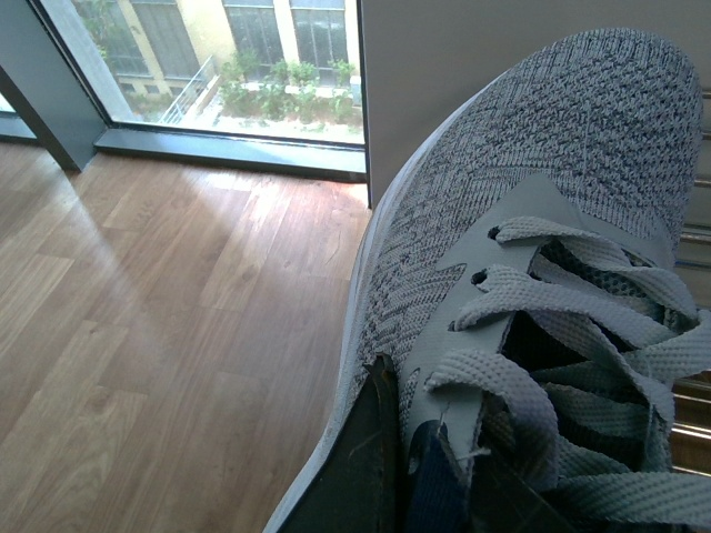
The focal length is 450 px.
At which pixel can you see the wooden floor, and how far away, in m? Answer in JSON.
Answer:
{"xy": [166, 311], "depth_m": 0.903}

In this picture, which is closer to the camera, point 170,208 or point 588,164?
point 588,164

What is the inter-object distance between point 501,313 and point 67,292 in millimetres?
1099

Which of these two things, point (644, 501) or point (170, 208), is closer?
point (644, 501)

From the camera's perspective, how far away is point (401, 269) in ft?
0.355

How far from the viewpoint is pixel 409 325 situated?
0.306 ft

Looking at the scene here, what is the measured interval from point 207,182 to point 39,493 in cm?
76.0

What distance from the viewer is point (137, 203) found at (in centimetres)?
113.4

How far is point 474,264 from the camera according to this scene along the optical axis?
3.72 inches

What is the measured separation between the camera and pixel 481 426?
71 mm

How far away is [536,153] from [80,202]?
1301 millimetres

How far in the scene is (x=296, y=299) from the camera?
899mm

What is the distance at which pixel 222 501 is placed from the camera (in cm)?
68.2

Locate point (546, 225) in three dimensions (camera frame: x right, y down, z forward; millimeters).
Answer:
(41, -10, 94)

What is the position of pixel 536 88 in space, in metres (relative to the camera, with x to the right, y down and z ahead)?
(0.052, -0.053, 0.126)

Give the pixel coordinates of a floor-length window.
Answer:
(222, 56)

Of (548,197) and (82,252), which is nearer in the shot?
(548,197)

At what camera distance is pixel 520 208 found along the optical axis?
0.346ft

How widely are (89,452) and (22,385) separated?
0.707 ft
